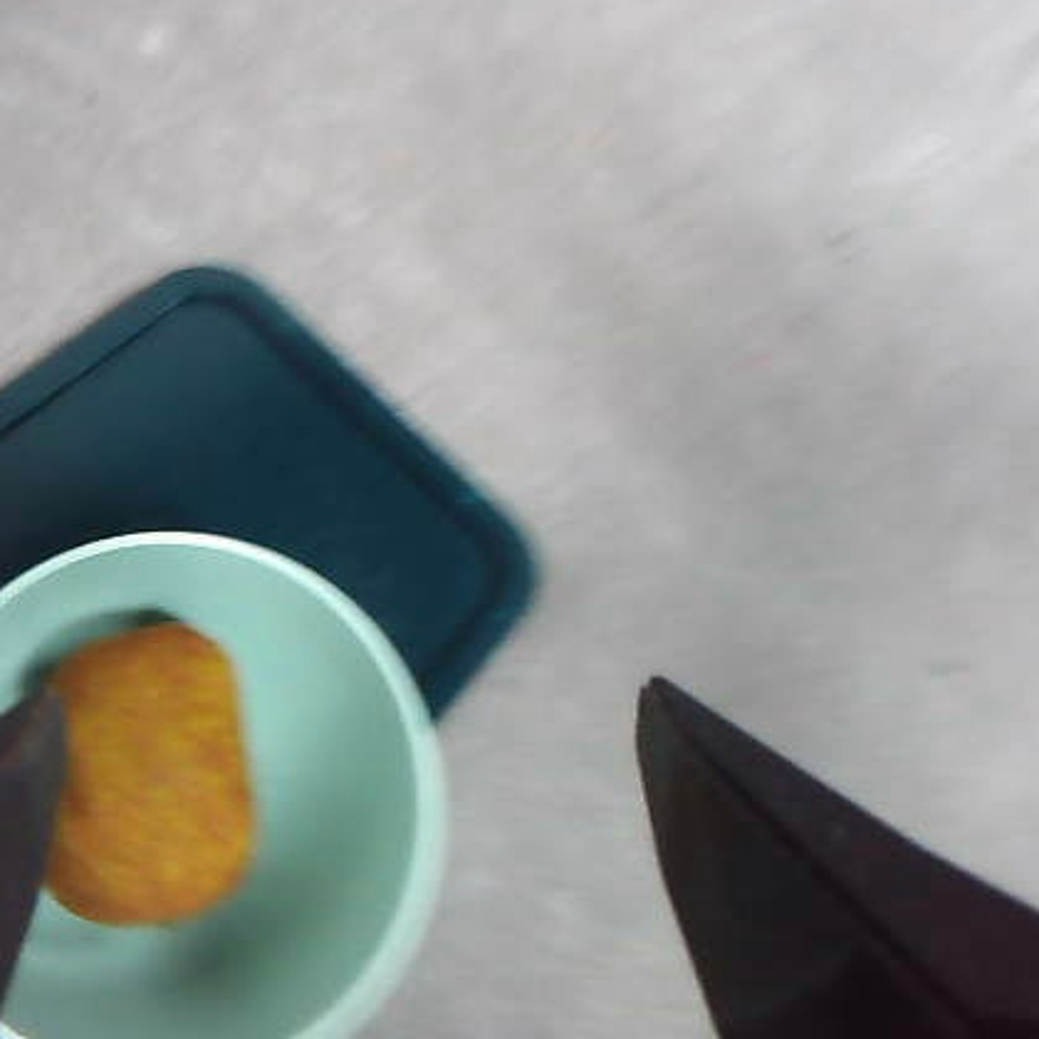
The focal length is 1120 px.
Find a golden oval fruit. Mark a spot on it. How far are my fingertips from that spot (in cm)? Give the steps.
Where the fingertips would meet: at (364, 716), depth: about 12.3 cm
Golden oval fruit: at (144, 775), depth: about 26.7 cm
Forward = object depth - fingertip depth = 26.7 - 12.3 = 14.4 cm
Right of the fingertips: about -5.1 cm
Down from the fingertips: about 4.8 cm
Distance = sqrt(forward^2 + right^2 + down^2) = sqrt(14.4^2 + (-5.1)^2 + 4.8^2) = 16.0 cm
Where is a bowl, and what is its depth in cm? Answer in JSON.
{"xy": [362, 718], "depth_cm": 29.5}
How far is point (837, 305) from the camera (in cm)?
48.2
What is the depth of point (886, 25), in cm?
59.5
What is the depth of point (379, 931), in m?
0.264
